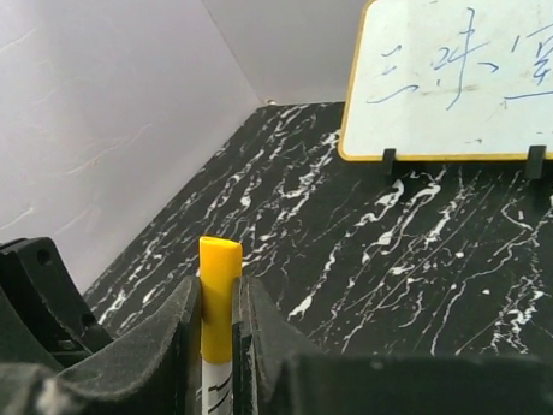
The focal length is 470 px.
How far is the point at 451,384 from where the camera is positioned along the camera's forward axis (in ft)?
0.111

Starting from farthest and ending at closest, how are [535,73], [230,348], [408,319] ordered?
[535,73] → [408,319] → [230,348]

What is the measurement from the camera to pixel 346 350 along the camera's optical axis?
1.347 ft

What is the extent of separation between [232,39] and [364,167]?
40.1cm

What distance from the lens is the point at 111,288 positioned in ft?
2.216

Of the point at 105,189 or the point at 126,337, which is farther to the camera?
the point at 105,189

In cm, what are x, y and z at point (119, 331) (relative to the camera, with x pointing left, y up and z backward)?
(20.1, -15.9, -58.7)

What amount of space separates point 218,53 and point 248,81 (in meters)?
0.079

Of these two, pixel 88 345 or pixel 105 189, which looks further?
pixel 105 189

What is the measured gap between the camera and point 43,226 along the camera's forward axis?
0.686 meters

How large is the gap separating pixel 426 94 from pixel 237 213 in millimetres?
285

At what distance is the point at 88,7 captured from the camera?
69.8 centimetres

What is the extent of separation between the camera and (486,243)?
0.430 meters

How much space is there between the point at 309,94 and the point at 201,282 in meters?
0.736

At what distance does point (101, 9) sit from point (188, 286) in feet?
2.326

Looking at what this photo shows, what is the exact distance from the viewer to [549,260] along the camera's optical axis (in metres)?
0.389

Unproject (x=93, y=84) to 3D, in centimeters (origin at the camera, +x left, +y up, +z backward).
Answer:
(28.1, 18.8, -71.5)

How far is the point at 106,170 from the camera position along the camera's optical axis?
29.25 inches

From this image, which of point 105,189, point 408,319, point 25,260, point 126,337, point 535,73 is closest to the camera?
point 126,337

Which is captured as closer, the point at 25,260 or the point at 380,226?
the point at 25,260

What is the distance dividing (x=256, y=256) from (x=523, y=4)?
37.8 cm

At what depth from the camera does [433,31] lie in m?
0.544

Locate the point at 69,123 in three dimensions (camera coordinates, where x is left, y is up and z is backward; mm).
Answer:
(312, 127, -697)
